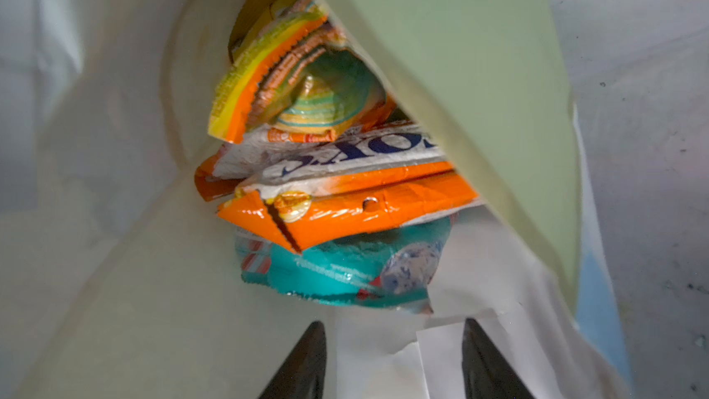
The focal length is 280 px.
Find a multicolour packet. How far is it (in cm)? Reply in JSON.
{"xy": [377, 180], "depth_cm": 8.9}
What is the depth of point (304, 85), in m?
0.09
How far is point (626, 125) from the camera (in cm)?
16.1
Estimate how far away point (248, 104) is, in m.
0.08
